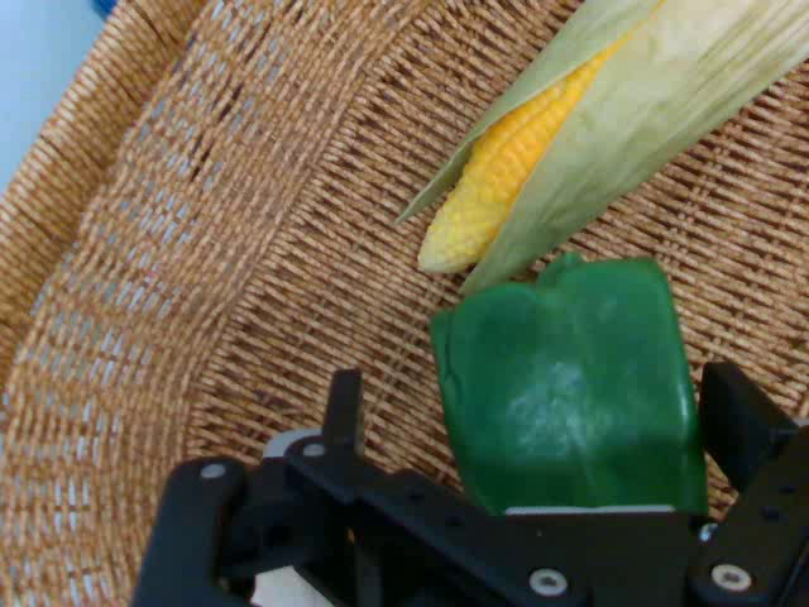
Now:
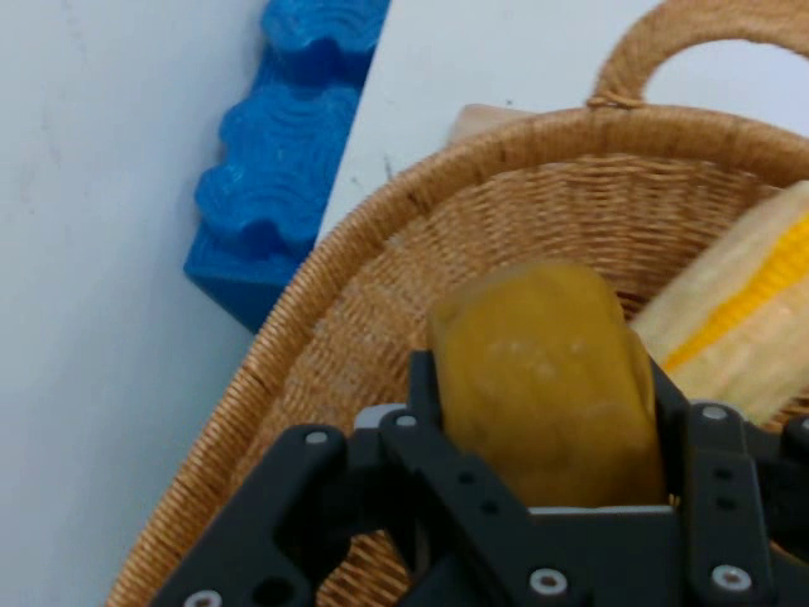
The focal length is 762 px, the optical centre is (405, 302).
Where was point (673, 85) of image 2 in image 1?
out of view
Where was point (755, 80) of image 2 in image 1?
out of view
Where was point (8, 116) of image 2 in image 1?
out of view
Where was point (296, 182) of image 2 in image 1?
out of view
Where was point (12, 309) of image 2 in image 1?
out of view
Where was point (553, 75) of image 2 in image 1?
out of view
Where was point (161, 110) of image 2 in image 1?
out of view
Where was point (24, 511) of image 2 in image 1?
out of view
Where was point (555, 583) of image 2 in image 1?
on the gripper
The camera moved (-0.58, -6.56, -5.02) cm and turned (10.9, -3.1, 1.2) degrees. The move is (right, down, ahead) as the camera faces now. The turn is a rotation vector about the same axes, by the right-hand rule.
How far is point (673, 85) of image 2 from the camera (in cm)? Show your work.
Same point in image 1: out of view, so can't triangulate
Depth by eye ≈ 38.6 cm
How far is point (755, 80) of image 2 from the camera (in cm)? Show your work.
Same point in image 1: out of view, so can't triangulate
Depth by eye ≈ 37.8 cm
